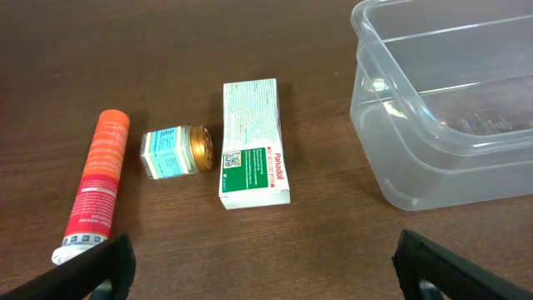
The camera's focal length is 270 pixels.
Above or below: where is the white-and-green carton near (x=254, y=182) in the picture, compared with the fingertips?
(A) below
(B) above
B
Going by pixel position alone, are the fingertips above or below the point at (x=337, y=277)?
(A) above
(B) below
A
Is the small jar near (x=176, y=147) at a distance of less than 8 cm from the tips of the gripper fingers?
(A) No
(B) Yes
A
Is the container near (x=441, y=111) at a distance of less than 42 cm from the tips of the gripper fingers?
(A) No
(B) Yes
B
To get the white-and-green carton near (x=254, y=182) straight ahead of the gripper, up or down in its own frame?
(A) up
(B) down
B
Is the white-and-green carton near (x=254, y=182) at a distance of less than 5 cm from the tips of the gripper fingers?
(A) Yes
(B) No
B
